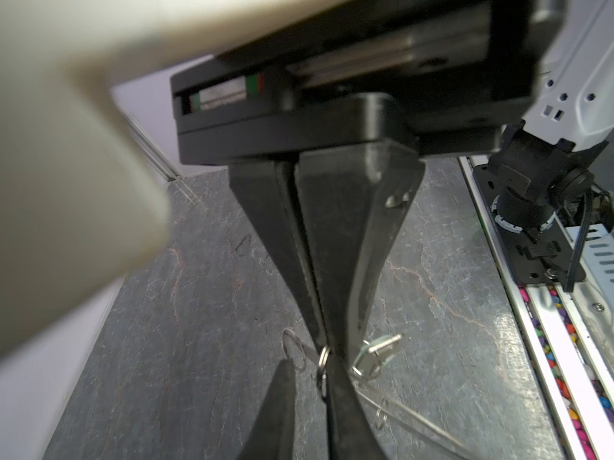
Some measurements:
Nearer to camera: the surface at (562, 331), or the surface at (300, 270)?
A. the surface at (562, 331)
B. the surface at (300, 270)
B
If I'm looking through this camera, how far away is the surface at (440, 431)?
A. 28.0 cm
B. 102.5 cm
C. 53.6 cm
D. 14.7 cm
A
how far behind the surface at (390, 442), depth-wise, is the surface at (312, 393)?
A. 5.0 cm
B. 7.3 cm
A
The surface at (58, 360) from the surface at (312, 393), distance?
A. 79.9 cm
B. 18.2 cm
C. 48.8 cm
D. 29.8 cm
C
How far back from the lens is the surface at (557, 171)?
A. 16.7 cm
B. 25.5 cm
C. 39.0 cm
D. 59.8 cm
B
What distance separates the surface at (58, 360) from the camera?
A. 98.6 cm
B. 47.8 cm
C. 23.2 cm
B
